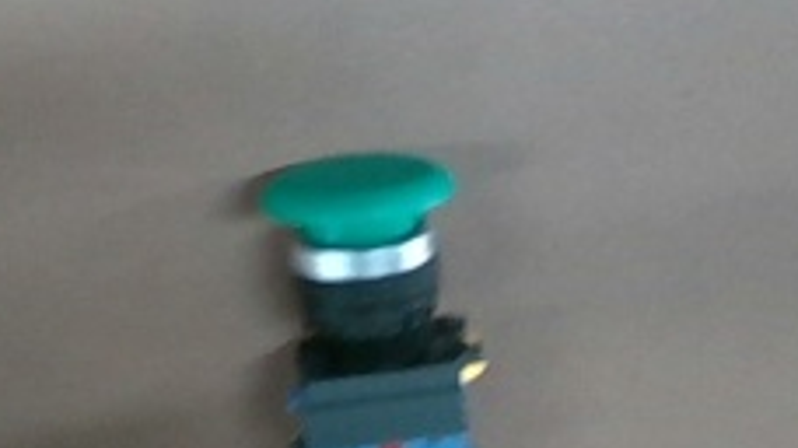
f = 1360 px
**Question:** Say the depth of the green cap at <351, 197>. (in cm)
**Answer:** 26.8 cm.

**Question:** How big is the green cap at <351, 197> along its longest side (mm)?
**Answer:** close to 36 mm

